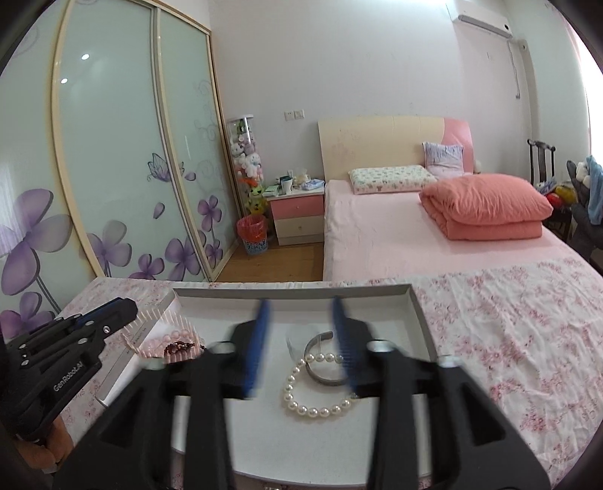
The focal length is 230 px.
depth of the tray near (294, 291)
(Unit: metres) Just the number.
0.28
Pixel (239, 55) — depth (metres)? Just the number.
1.60
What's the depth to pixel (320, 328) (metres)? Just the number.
0.25
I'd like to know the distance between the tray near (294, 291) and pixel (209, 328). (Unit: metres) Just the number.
0.12
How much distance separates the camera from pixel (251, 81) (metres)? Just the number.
1.74
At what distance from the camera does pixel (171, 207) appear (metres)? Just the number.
1.31
